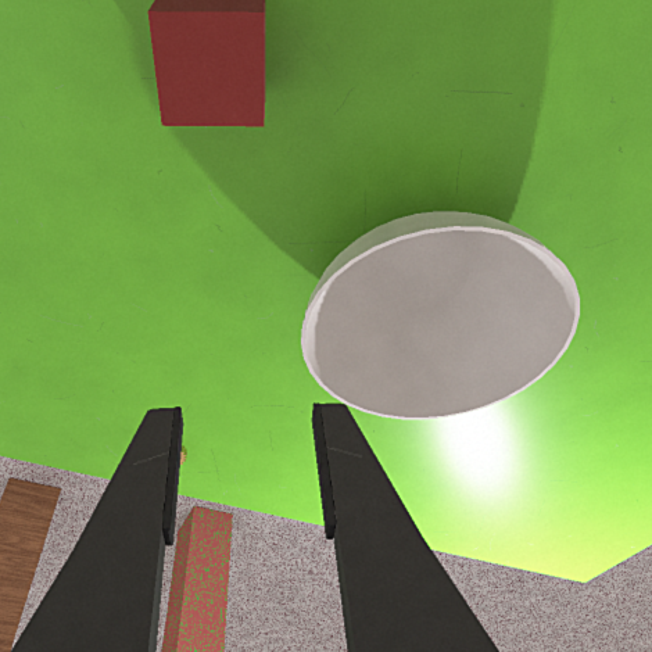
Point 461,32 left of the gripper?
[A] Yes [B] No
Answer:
B
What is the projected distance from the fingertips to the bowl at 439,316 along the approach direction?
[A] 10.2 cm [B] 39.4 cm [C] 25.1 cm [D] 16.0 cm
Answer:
C
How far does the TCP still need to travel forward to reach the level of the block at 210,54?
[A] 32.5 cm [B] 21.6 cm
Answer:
B
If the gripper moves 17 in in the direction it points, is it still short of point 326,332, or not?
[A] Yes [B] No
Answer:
B
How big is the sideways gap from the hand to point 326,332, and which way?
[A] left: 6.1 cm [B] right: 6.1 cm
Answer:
B
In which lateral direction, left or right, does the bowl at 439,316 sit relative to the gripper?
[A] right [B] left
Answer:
A
